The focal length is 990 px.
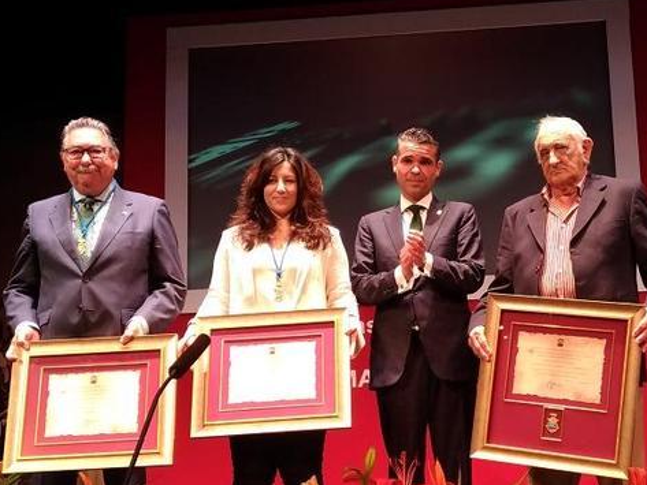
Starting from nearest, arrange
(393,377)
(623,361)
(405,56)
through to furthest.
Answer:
1. (623,361)
2. (393,377)
3. (405,56)

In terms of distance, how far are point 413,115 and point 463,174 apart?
1.46ft

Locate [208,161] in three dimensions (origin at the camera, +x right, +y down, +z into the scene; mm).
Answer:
(-622, -438, 5487)

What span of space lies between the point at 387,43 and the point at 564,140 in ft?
8.75

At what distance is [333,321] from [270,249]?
424 mm

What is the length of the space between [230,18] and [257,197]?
263cm

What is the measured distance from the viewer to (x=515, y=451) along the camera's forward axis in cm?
259

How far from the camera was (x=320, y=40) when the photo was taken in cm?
555

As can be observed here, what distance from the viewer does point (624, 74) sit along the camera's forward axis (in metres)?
5.12

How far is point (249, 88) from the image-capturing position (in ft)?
18.3

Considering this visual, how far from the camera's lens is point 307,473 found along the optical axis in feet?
9.76

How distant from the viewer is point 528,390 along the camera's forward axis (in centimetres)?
265

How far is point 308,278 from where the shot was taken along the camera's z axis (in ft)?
10.2

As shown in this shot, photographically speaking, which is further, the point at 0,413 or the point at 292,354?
the point at 0,413

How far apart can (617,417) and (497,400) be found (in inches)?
12.8

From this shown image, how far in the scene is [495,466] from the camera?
15.6 ft

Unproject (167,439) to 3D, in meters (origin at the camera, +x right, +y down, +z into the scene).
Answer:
(-0.42, 0.53, 2.70)

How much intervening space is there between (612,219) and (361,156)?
2.56 m

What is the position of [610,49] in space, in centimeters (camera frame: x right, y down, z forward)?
(151, -102, 516)

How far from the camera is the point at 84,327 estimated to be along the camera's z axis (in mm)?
3133

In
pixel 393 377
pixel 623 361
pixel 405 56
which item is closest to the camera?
pixel 623 361

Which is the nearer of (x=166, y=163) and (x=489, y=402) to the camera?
(x=489, y=402)

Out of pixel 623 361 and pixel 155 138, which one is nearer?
pixel 623 361
